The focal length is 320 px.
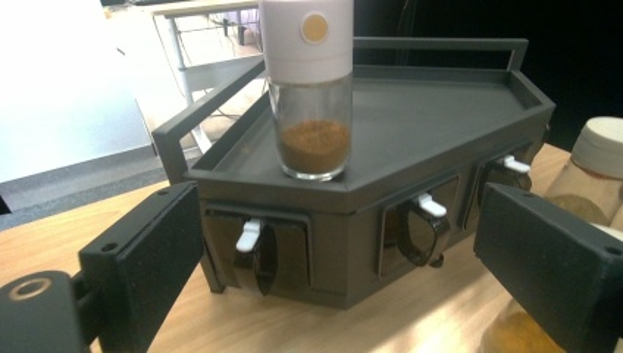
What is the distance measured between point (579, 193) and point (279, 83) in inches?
12.69

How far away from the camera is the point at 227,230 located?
246mm

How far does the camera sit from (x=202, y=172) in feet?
0.780

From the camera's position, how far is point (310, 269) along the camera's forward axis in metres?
0.256

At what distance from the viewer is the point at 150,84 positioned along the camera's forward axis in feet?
8.398

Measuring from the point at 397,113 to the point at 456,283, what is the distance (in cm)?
18.9

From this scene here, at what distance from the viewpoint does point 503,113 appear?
0.346 m

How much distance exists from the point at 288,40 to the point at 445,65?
146.9 centimetres

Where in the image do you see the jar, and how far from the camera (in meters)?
(309,88), 0.201 meters

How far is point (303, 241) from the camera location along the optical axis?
0.239 metres

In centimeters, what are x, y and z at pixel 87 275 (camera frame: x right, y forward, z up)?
(-4.3, 6.1, -1.9)

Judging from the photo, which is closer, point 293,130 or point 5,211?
point 293,130

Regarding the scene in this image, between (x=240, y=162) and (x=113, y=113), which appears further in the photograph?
(x=113, y=113)

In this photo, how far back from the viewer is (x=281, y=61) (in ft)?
0.638

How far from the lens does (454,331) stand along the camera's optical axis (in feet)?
0.928

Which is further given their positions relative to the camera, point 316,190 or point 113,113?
point 113,113

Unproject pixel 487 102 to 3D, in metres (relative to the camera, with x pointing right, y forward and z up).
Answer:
(0.208, 0.376, 0.088)

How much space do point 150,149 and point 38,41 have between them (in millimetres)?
620
